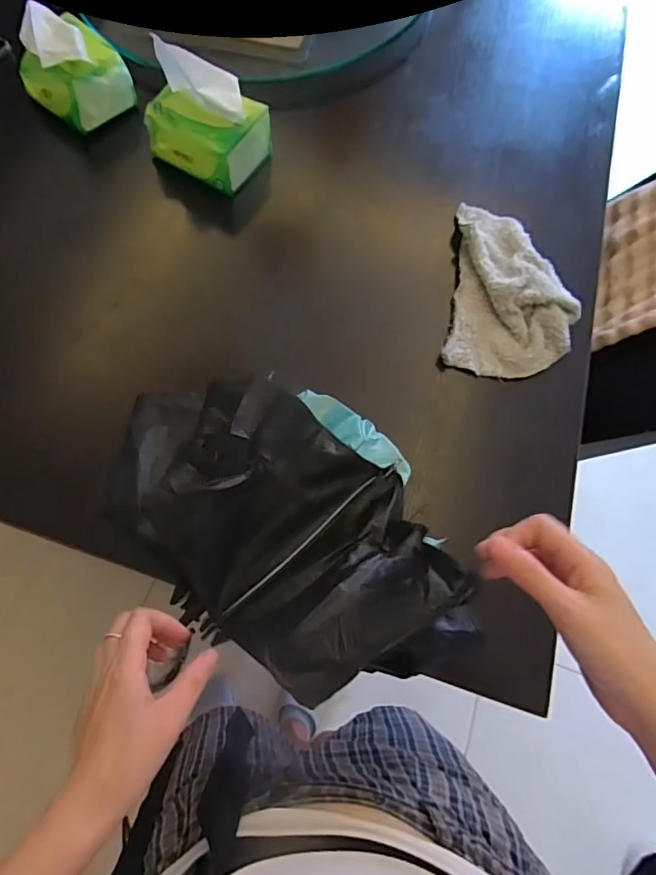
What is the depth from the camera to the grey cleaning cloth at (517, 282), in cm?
56.7
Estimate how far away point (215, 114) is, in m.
0.567
